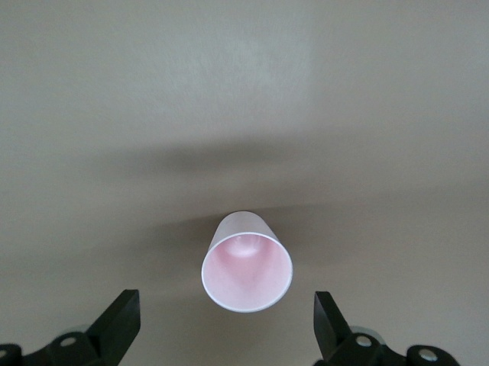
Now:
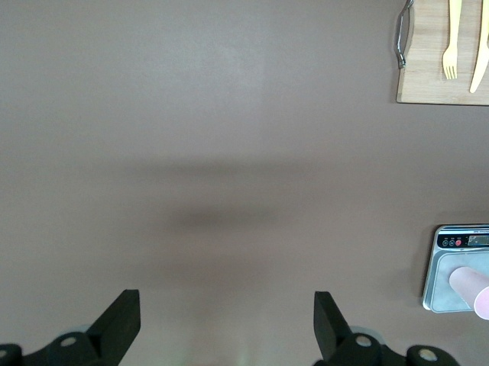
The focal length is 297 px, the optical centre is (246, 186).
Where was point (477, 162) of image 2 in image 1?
out of view
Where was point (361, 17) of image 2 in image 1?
out of view
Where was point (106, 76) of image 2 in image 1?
[37, 118]
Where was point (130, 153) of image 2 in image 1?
[100, 240]
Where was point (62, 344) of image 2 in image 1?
on the gripper
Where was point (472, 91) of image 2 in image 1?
out of view
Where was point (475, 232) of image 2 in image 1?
out of view
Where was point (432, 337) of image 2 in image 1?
out of view
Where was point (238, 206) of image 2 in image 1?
[288, 297]
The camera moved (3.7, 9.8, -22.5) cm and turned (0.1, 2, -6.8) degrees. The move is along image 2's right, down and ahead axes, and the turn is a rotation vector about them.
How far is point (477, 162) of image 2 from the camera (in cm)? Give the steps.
In image 1: out of view, so can't triangulate
Estimated depth ≈ 59.9 cm
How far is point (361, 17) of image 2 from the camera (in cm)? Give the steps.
In image 1: out of view, so can't triangulate
Estimated depth ≈ 51.2 cm
